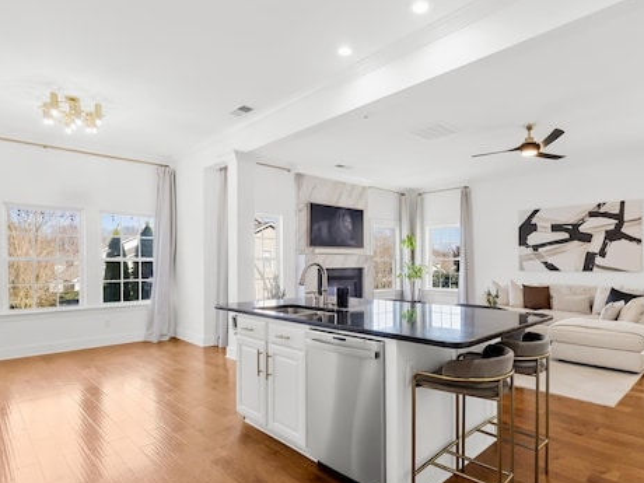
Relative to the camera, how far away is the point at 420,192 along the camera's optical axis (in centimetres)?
911

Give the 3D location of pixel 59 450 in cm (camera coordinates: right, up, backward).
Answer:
(-179, -145, -290)

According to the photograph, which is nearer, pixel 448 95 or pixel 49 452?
pixel 49 452

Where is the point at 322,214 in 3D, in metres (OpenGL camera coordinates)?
(0.06, 0.48, -7.43)

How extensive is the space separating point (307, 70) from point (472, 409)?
3182 mm

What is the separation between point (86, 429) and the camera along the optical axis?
3251mm

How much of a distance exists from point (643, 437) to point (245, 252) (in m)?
4.56

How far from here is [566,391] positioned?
140 inches

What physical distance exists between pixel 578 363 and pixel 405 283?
187 inches

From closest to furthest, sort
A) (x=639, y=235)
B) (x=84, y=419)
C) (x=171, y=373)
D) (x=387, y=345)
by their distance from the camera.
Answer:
(x=387, y=345) < (x=84, y=419) < (x=171, y=373) < (x=639, y=235)

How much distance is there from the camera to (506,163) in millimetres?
6580

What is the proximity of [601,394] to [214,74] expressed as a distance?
4.79 m

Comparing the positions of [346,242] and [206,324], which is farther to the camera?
[346,242]

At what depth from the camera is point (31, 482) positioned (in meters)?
2.50

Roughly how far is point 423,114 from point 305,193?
3166 mm

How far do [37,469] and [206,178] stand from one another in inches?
172

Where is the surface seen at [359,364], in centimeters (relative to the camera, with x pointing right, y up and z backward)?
(21, -68, -215)

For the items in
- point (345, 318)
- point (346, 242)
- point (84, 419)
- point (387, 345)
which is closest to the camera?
point (387, 345)

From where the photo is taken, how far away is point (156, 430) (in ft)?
10.3

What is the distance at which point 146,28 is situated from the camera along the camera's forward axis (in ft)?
10.8

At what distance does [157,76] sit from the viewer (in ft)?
13.4

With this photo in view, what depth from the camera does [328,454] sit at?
91.1 inches

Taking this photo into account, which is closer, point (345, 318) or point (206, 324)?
point (345, 318)
